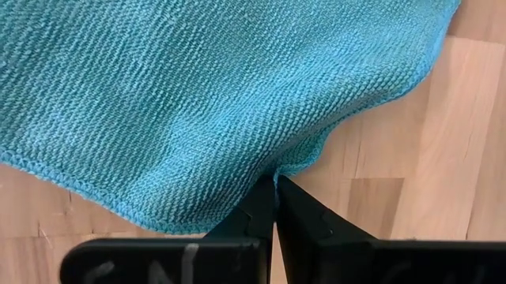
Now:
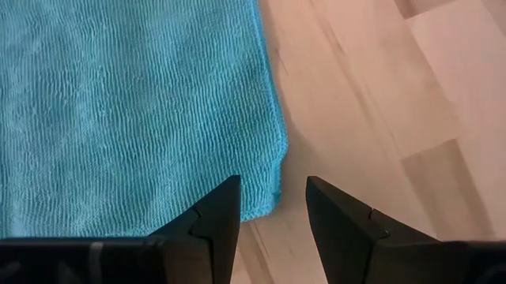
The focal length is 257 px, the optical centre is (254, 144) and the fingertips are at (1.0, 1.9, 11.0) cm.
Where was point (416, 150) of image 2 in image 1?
[369, 174]
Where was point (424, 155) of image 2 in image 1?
[373, 181]
